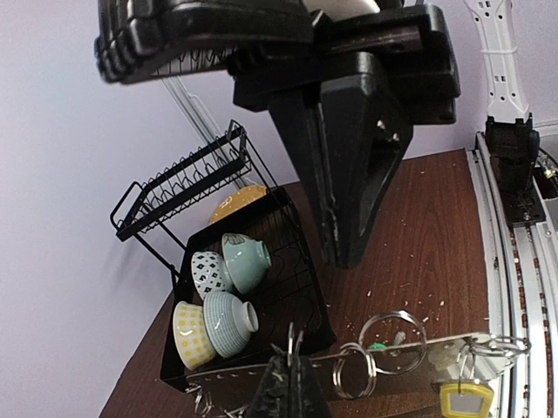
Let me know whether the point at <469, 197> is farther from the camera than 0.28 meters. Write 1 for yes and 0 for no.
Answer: 1
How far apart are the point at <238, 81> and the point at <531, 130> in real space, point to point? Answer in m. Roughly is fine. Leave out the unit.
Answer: 0.43
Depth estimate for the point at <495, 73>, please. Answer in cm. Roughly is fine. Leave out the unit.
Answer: 30
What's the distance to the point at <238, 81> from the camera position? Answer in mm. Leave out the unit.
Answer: 128
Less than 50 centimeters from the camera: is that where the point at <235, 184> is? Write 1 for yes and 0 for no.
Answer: 0
